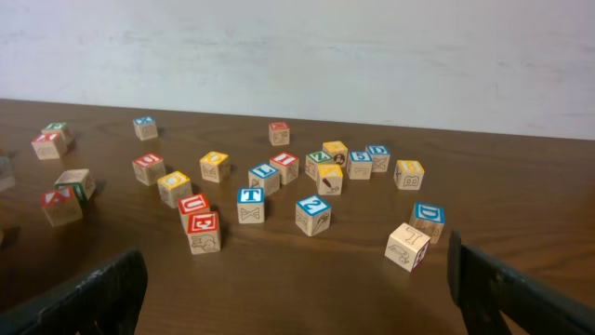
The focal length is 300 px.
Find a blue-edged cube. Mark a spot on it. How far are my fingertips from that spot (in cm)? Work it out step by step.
Where the fingertips would meet: pixel (293, 277), depth ≈ 9.5 cm
Blue-edged cube: pixel (426, 221), depth ≈ 32.3 cm
Ahead = object depth - fingertip depth = 32.3 - 9.5 = 22.8 cm
Right of the fingertips ≈ 14.1 cm
Down from the fingertips ≈ 2.5 cm
Total distance = √(ahead² + right² + down²) = √(22.8² + 14.1² + 2.5²) = 26.9 cm
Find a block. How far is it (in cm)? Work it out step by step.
Pixel: (407, 240)
Edge pixels: (396, 263), (416, 230)
Size in pixels = √((416 - 396)² + (263 - 230)²) = 39 px
Actual size ≈ 3.9 cm
Distance from the camera = focal length · actual size / size in pixels = 300 · 3.9 / 39 = 30.0 cm
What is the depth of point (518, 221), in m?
0.369
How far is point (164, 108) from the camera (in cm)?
64.8
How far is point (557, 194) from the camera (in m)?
0.418
